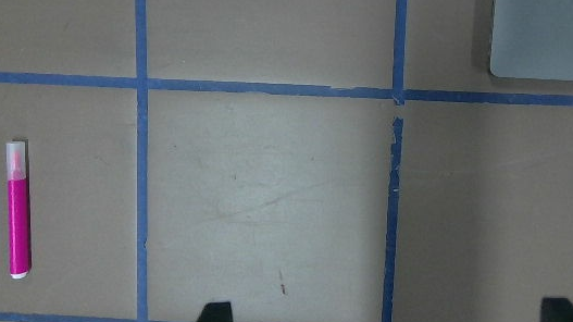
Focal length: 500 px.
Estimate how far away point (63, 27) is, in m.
0.47
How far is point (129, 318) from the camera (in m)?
0.50
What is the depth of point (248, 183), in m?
0.48
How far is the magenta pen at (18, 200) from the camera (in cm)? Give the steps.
Physical size ≈ 13.4 cm
Edges: (16, 140), (21, 277)
Size in pixels = √((21 - 16)² + (277 - 140)²) = 137 px
Depth = focal length · physical size / size in pixels = 500 · 13.4 / 137 = 48.9 cm
